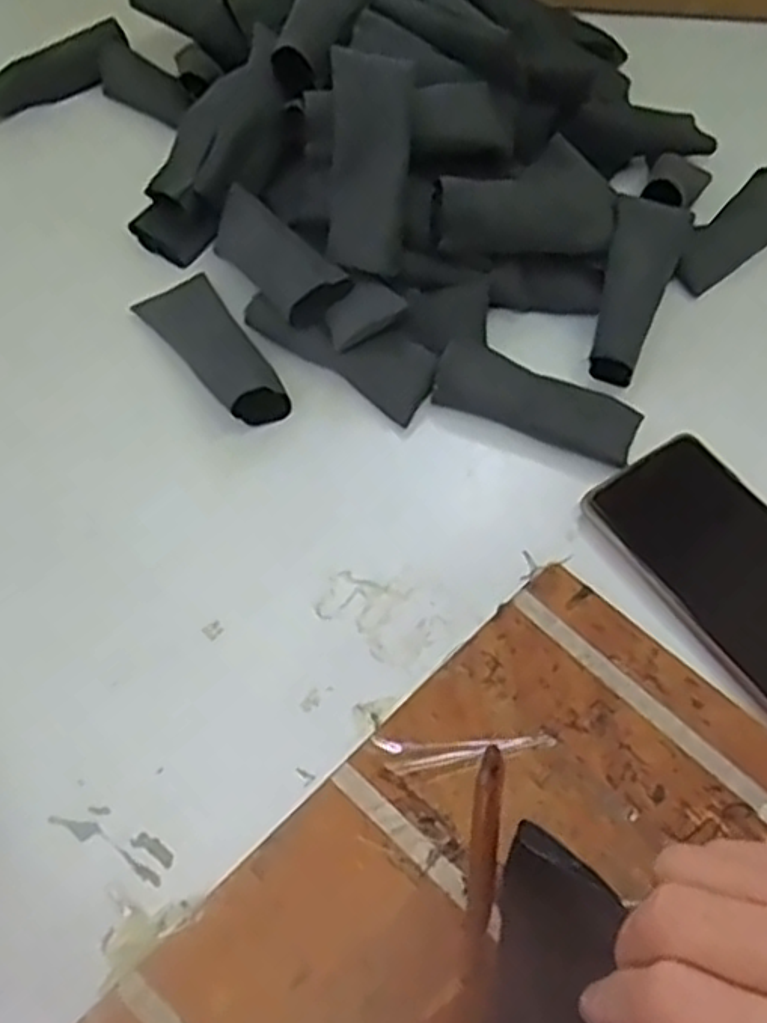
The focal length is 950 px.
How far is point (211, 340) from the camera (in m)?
0.48
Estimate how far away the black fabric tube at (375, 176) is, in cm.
48.4
